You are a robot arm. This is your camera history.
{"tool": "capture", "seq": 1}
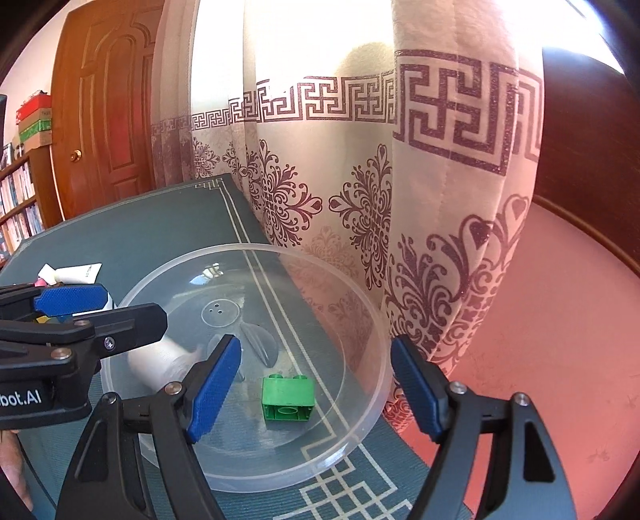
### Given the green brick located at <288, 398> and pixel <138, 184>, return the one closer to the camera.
The green brick located at <288, 398>.

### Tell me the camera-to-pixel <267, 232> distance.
322 millimetres.

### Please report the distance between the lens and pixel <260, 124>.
219 millimetres.

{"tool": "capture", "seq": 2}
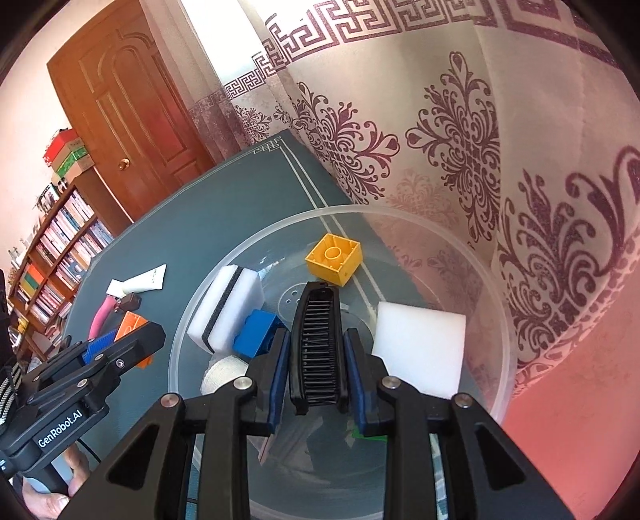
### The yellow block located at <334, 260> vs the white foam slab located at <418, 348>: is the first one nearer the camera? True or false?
False.

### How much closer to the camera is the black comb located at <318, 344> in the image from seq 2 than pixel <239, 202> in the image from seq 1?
320 millimetres.

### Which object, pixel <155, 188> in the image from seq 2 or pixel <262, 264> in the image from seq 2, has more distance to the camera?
Pixel <155, 188> in the image from seq 2.

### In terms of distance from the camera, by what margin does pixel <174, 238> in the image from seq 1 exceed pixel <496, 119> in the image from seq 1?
267 millimetres.

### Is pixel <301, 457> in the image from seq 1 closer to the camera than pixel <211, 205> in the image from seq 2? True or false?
True.

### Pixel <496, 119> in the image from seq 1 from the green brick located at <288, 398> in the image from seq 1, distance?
172 millimetres.

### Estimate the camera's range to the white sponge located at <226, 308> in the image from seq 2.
149 millimetres.

